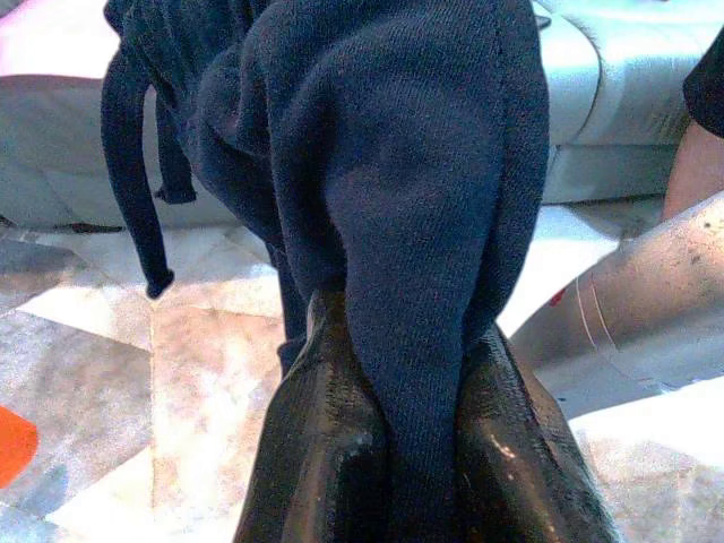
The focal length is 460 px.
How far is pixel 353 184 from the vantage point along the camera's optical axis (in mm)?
69

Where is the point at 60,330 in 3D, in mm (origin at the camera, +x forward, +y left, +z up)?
(900, 607, -120)

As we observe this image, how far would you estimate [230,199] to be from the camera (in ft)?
0.417

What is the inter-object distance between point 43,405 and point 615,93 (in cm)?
123.8

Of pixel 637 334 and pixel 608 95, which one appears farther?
pixel 608 95

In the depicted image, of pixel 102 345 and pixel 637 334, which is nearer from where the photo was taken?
pixel 637 334

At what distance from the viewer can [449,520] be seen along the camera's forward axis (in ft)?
0.206

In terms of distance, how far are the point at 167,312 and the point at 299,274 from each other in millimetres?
938

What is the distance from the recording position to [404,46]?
63 millimetres

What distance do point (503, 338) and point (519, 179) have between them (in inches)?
0.96

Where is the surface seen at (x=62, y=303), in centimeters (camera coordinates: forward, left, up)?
(94.0, 62.9, -6.8)

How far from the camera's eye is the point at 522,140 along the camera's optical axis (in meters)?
0.063

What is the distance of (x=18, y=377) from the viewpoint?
83.6 centimetres

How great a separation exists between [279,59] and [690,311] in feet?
0.892

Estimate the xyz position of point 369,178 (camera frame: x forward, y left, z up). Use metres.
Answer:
(0.067, -0.001, 0.014)

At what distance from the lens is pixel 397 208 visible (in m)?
0.061

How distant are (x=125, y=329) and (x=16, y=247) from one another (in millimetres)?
380

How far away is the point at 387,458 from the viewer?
6.0 cm

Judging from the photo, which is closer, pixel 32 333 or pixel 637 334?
pixel 637 334

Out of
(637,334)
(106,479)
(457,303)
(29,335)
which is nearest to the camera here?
(457,303)

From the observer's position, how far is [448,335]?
61 mm

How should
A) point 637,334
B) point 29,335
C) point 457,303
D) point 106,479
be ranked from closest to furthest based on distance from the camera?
point 457,303, point 637,334, point 106,479, point 29,335

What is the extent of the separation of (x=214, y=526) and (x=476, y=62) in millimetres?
792
